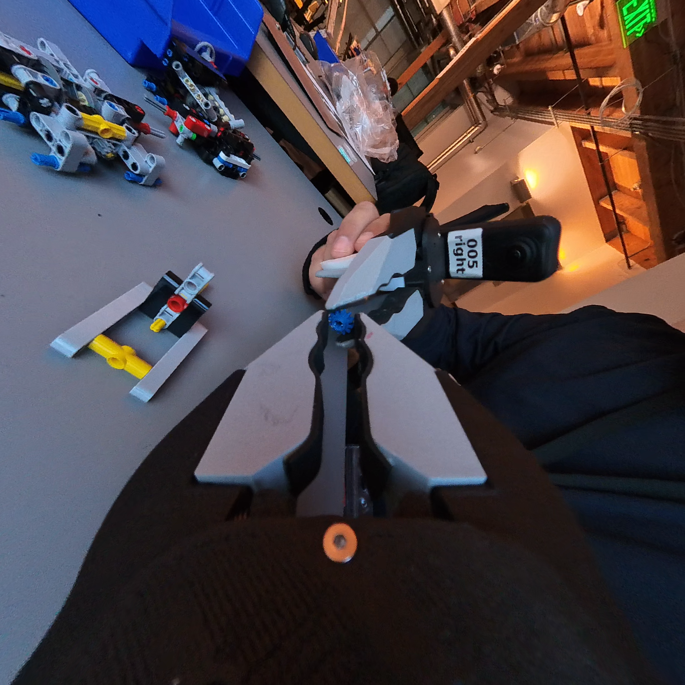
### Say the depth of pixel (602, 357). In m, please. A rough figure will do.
0.29

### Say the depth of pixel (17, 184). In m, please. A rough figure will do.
0.14

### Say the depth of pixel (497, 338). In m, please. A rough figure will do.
0.39

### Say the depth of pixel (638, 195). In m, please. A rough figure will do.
3.94

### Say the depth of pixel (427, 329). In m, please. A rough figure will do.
0.42

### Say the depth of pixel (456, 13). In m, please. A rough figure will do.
4.92

